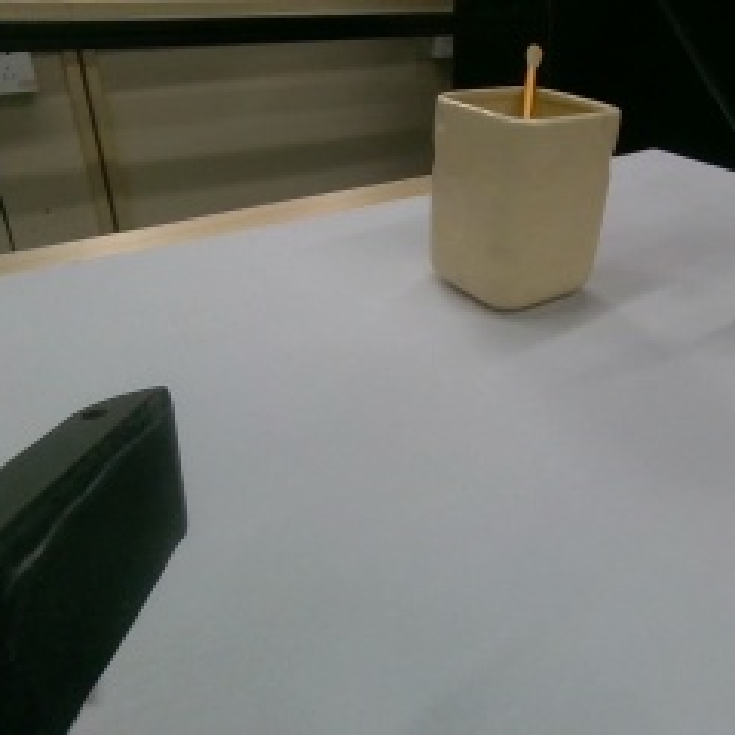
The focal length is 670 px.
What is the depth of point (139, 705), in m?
0.18
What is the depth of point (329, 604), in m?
0.21
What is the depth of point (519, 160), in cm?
33.4
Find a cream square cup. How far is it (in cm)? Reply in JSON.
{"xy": [522, 169], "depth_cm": 33.6}
